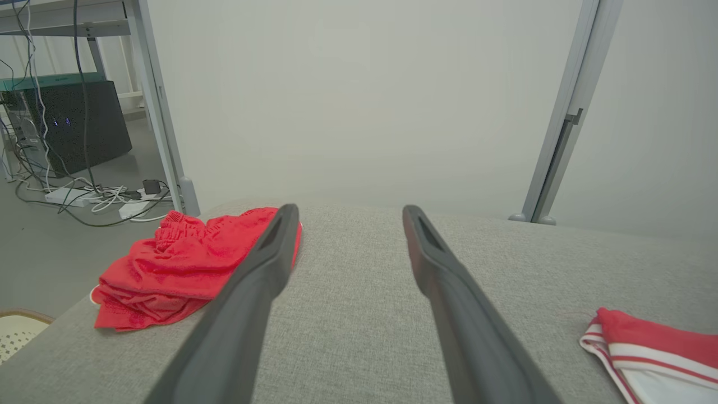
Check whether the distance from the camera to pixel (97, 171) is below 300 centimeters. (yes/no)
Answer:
yes
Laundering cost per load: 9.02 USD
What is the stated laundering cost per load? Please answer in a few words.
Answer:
9.02 USD
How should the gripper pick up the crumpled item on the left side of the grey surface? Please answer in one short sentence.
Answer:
Pinch a raised fold of the soft fabric and lift it slowly.
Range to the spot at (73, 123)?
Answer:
Somewhere near 124.4 centimeters.
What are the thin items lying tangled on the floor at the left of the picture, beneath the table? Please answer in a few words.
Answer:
Electrical cables and cords
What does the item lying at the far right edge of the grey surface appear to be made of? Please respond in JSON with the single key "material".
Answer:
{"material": "fabric"}
